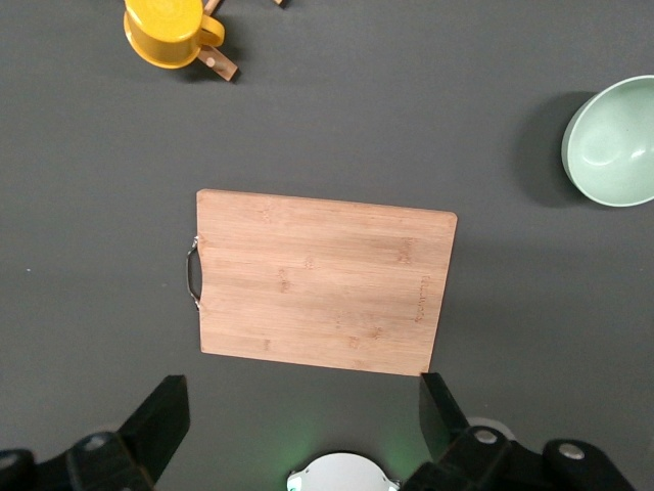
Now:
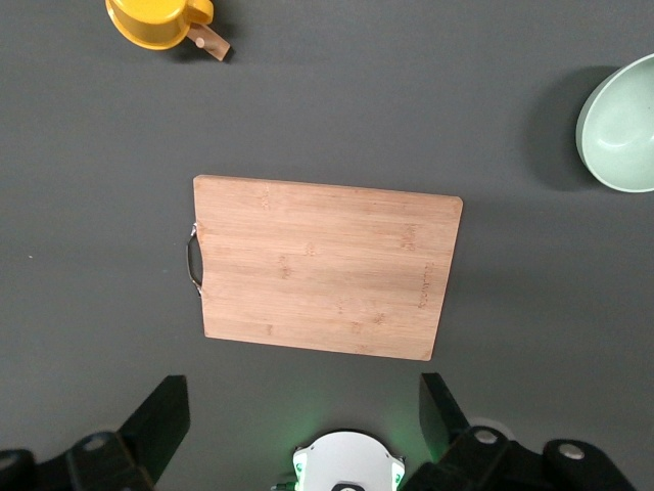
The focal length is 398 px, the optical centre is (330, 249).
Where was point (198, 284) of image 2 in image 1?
[197, 298]
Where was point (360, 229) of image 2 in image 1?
[358, 243]
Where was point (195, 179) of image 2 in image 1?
[199, 193]
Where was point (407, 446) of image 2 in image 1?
[403, 469]
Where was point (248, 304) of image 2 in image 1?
[246, 318]
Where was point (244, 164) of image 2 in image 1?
[247, 179]
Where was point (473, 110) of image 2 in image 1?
[465, 130]
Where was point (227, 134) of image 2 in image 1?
[231, 150]
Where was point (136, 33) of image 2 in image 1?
[150, 52]
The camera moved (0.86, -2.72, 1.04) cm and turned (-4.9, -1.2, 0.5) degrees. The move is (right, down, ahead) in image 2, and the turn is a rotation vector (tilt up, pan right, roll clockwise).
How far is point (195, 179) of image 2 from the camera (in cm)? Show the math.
Match in image 1: (199, 193)
Lens distortion: small
With the camera's turn undone = (199, 193) rotated by (4.9, 1.2, -0.5) degrees = (206, 159)
Disparity in y = 159 - 179 = -20 px
Pixels from centre = 159 - 249 = -90 px
Depth = (focal length * move down - pixels from centre * move ahead) / disparity = (398 * (-2.72) - (-90) * 1.04) / (-20) = (-1082.56 - (-93.6)) / (-20) = -988.96 / (-20) = 49.4 cm
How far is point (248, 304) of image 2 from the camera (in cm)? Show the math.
Match in image 1: (246, 318)
Lens distortion: small
With the camera's turn undone = (246, 318) rotated by (4.9, 1.2, -0.5) degrees = (256, 284)
Disparity in y = 284 - 304 = -20 px
Pixels from centre = 284 - 249 = 35 px
Depth = (focal length * move down - pixels from centre * move ahead) / disparity = (398 * (-2.72) - 35 * 1.04) / (-20) = (-1082.56 - 36.4) / (-20) = -1118.96 / (-20) = 55.9 cm
